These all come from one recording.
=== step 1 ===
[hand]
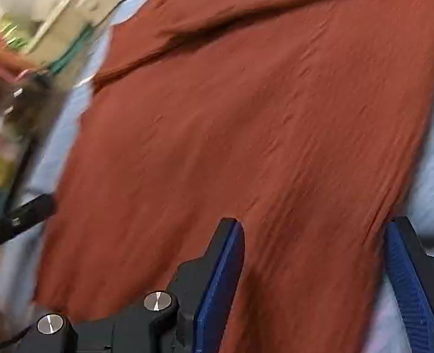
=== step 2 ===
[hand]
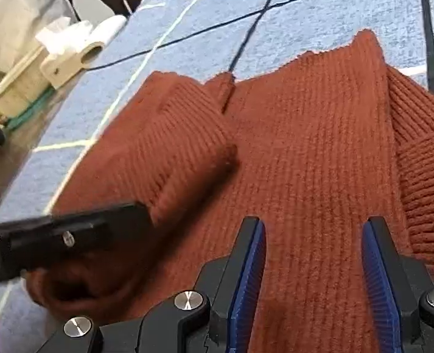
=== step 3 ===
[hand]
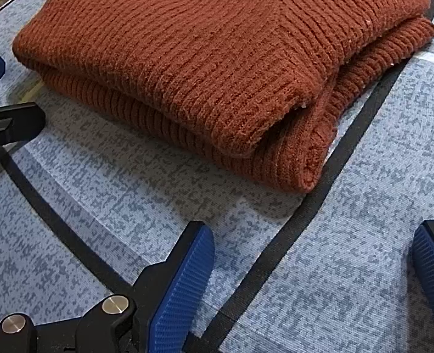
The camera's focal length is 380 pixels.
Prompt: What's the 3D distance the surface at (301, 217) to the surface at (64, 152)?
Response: 111 millimeters.

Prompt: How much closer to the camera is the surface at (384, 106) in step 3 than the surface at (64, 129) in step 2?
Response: 318 millimeters.

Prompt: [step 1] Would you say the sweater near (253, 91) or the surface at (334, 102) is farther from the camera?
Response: The sweater near (253, 91).

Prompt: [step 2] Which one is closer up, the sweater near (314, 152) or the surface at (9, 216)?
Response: The sweater near (314, 152).

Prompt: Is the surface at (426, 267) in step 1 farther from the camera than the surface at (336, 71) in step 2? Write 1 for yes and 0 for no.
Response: 0

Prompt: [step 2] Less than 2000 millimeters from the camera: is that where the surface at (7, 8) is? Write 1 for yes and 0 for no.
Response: 1

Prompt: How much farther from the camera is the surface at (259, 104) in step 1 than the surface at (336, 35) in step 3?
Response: 56 millimeters.

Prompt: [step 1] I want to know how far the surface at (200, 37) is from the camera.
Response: 269 millimeters.

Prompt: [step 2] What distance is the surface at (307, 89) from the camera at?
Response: 211 millimeters.

